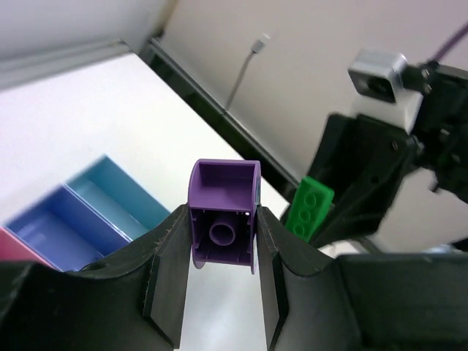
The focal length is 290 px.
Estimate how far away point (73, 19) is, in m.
0.537
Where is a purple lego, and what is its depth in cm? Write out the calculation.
Location: (224, 186)
Edge pixels: (220, 263), (225, 160)
Apparent size = sqrt((225 - 220)^2 + (263 - 160)^2) = 103 px
Physical size: about 5.2 cm
Depth = focal length * physical size / apparent size = 290 * 5.2 / 103 = 14.6 cm
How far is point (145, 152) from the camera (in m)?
0.533
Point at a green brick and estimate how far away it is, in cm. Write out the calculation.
Location: (312, 200)
Edge pixels: (293, 200), (324, 218)
Apparent size = sqrt((324 - 293)^2 + (218 - 200)^2) = 36 px
Physical size: about 3.1 cm
Depth = focal length * physical size / apparent size = 290 * 3.1 / 36 = 25.0 cm
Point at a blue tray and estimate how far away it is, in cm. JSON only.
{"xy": [106, 188], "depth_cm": 42.8}
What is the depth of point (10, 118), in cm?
40.9
